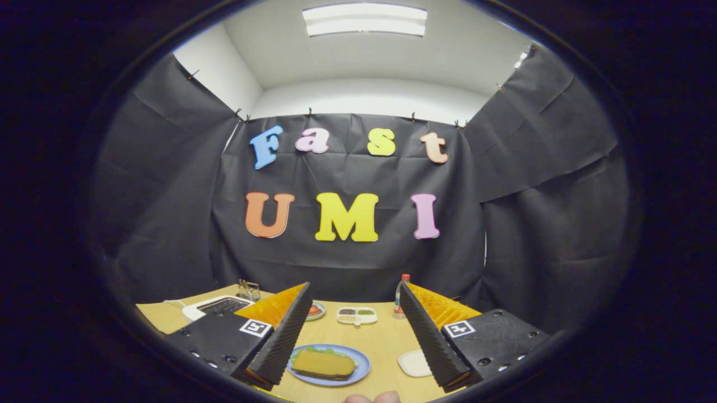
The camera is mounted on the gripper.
far object the point at (x=262, y=97) vs the white divided condiment tray at (x=356, y=315) - the point at (x=262, y=97)
the point at (x=240, y=239) camera distance - 88.6 cm
camera range to the point at (x=454, y=215) - 101.6 cm
the point at (x=250, y=177) depth (from camera) - 100.9 cm
the point at (x=270, y=118) depth from viewpoint - 112.8 cm
the point at (x=448, y=133) observed depth - 116.9 cm
